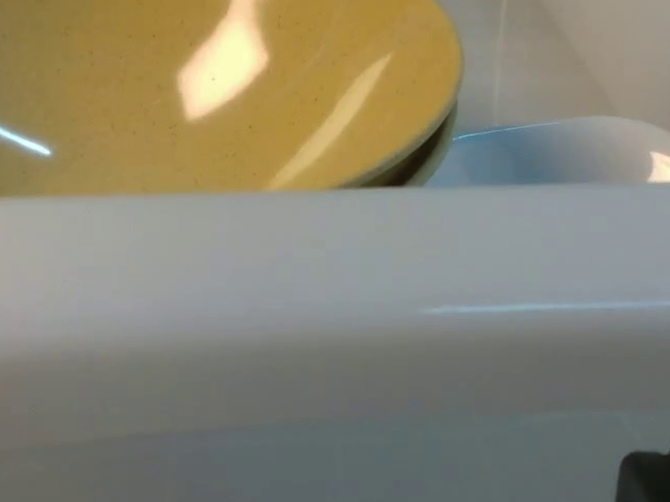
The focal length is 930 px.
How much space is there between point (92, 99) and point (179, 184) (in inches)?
2.08

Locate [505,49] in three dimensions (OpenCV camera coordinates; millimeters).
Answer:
(95, -113, 527)

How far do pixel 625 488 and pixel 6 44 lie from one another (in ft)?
1.086

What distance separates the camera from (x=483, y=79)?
49.6 centimetres

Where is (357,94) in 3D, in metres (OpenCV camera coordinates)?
(0.008, -0.060, 0.358)

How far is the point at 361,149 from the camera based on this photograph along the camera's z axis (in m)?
0.333

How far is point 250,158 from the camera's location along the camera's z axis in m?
0.373

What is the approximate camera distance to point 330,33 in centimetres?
38.0

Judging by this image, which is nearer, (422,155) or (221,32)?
(422,155)

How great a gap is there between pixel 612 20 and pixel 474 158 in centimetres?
15.5

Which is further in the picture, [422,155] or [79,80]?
[79,80]

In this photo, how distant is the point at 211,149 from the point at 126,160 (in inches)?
1.34

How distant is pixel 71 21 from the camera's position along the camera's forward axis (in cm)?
39.1

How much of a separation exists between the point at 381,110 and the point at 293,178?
0.043 meters

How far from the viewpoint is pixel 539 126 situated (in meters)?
0.408

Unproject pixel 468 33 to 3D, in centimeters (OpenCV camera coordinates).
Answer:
(7.7, -12.6, 54.4)

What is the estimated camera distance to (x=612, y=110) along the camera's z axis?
1.582 ft

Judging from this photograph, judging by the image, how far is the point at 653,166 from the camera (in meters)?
0.388

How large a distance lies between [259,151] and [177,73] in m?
0.054

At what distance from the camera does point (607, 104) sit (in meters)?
0.487
